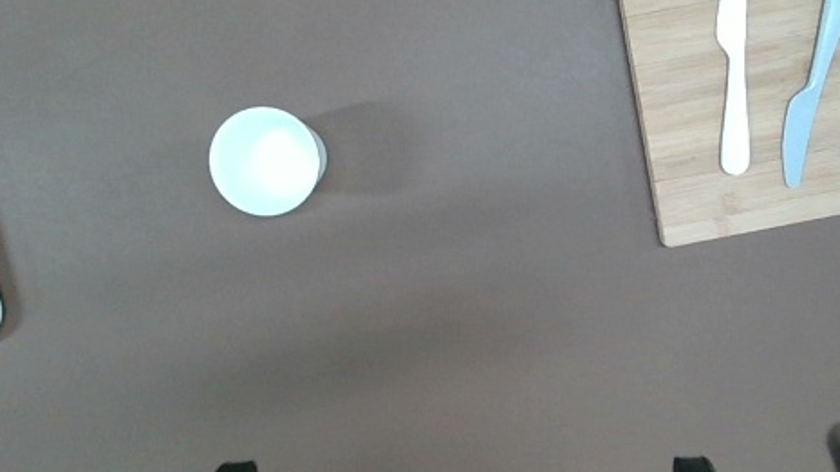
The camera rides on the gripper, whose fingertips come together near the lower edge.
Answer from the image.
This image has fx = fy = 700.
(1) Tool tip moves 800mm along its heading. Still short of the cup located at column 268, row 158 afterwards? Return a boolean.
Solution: false
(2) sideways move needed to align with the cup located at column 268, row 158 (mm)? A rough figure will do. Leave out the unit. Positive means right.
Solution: -169
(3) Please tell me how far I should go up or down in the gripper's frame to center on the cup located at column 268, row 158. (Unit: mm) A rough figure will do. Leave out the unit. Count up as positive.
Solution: 60
